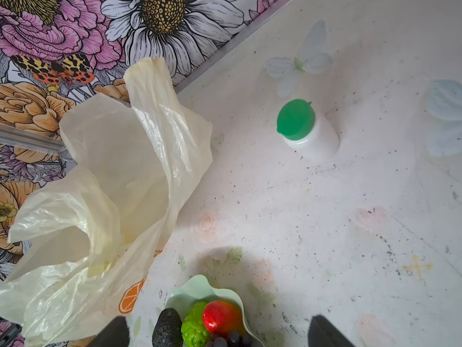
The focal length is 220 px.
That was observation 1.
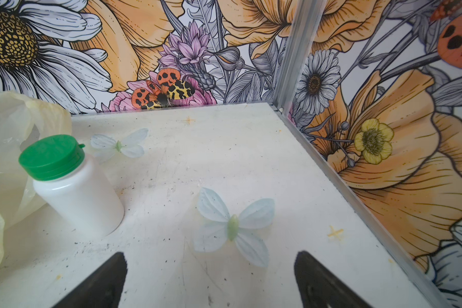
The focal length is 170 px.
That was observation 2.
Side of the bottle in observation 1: right.
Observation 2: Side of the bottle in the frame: left.
